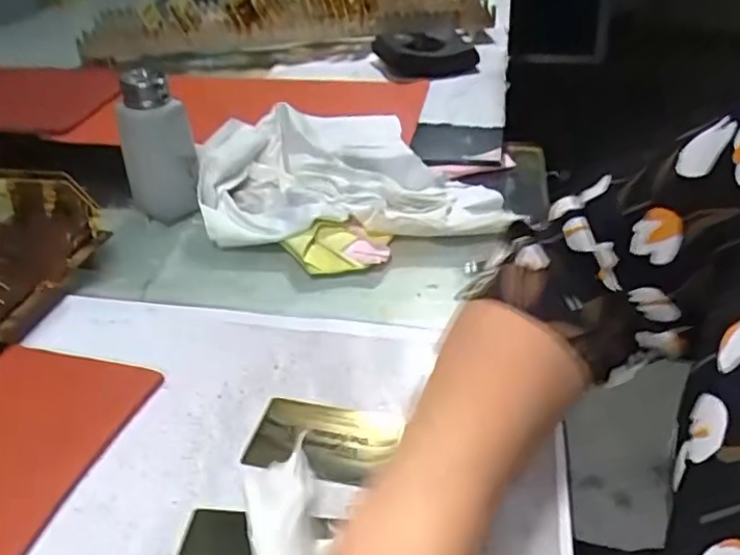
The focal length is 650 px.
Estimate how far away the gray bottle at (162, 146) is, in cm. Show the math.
Edges: (140, 68), (174, 222)
Real size ≈ 13.9 cm
Size in pixels = √((174 - 140)² + (222 - 68)²) = 158 px
Depth = focal length · real size / size in pixels = 650 · 13.9 / 158 = 57.2 cm
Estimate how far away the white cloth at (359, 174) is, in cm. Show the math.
Edges: (206, 231), (522, 217)
Real size ≈ 29.7 cm
Size in pixels = √((522 - 206)² + (231 - 217)²) = 316 px
Depth = focal length · real size / size in pixels = 650 · 29.7 / 316 = 61.1 cm
